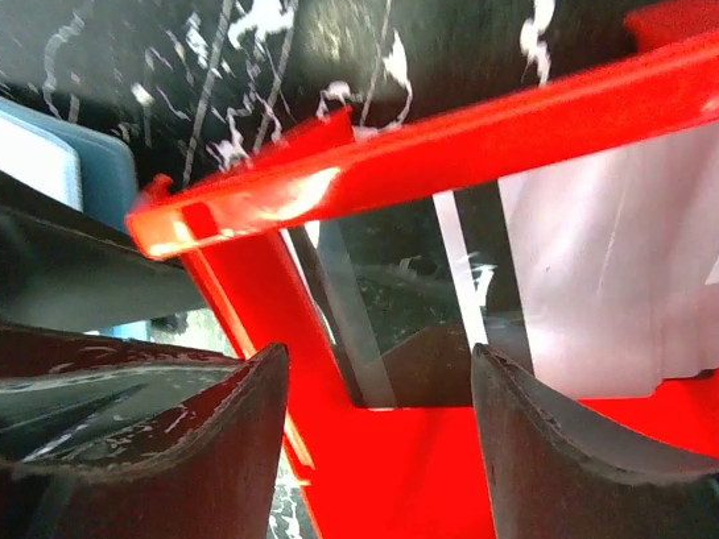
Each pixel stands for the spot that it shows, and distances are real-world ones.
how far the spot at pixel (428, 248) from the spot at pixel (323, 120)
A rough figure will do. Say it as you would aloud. Five centimetres.
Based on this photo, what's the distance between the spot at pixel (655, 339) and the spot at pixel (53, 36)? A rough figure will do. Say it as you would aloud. Twenty-two centimetres.
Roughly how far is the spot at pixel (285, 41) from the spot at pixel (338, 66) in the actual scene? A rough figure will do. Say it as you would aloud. Two centimetres.
